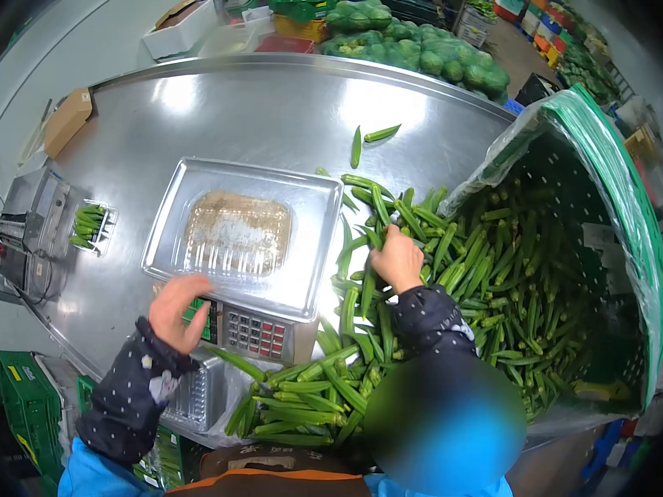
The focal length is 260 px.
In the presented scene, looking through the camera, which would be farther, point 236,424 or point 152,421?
point 236,424

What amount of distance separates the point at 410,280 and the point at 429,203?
23.3cm

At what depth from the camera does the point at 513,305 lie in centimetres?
44.9

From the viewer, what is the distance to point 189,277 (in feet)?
0.94

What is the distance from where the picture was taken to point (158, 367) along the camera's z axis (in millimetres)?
212

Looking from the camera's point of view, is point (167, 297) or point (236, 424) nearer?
point (167, 297)

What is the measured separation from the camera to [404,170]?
0.59 m

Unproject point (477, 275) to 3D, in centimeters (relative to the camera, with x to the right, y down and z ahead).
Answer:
(28.8, 5.5, 44.1)

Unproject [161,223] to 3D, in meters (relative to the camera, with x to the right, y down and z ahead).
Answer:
(-0.321, -0.046, 0.402)

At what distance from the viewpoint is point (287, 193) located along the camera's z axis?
0.43 m

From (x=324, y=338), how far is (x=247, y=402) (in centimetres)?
20.2

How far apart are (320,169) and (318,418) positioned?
19.75 inches

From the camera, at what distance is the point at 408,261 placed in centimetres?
39.8

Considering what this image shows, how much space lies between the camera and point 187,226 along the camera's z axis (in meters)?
0.41

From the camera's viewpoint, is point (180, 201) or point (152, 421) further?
point (180, 201)

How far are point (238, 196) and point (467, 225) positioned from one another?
0.47 m

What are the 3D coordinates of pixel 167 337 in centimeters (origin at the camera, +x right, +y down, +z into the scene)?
(-18.2, 10.1, 23.0)

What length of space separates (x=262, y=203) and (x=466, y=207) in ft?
1.35

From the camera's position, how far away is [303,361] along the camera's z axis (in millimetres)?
429

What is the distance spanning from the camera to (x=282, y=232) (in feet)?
1.35

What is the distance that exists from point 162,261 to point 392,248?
1.340 feet
